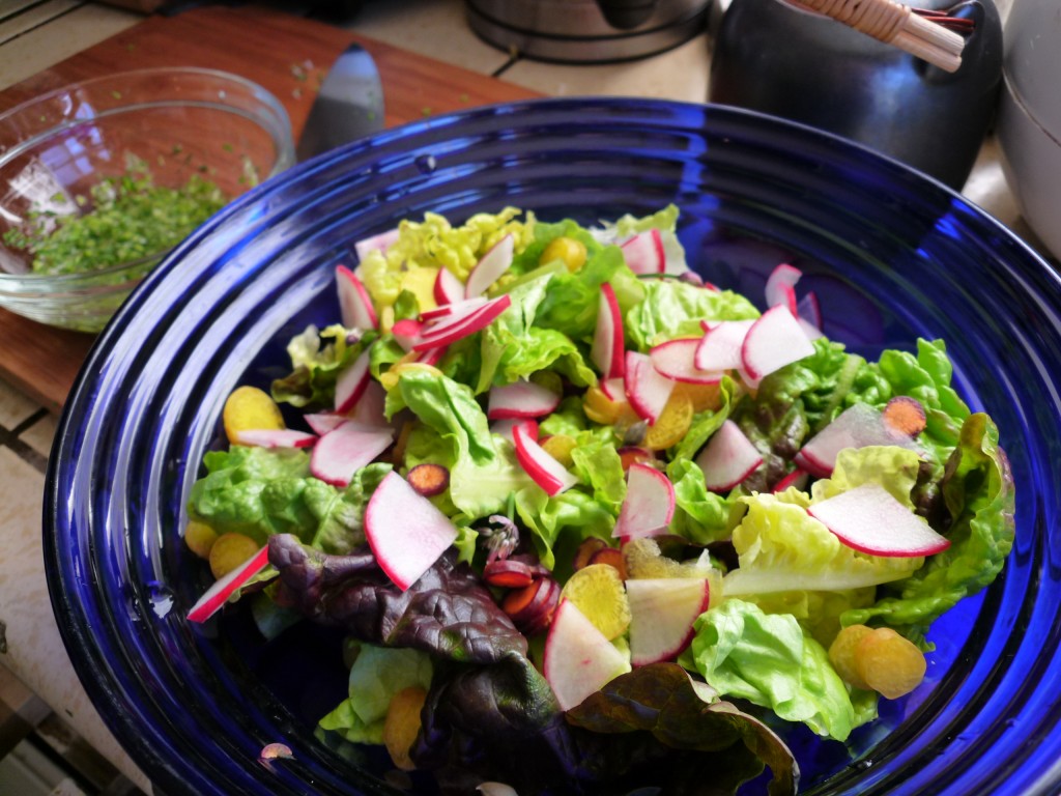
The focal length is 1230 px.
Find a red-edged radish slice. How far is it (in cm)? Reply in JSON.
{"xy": [878, 523], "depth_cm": 36.8}
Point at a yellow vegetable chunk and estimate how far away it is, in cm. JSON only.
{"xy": [403, 725], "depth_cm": 35.9}
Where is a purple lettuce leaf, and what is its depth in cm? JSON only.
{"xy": [392, 608], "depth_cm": 35.7}
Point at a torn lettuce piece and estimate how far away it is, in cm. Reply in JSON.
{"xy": [965, 532], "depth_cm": 36.3}
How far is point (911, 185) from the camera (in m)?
0.445
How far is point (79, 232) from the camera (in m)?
0.522
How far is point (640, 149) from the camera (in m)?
0.491
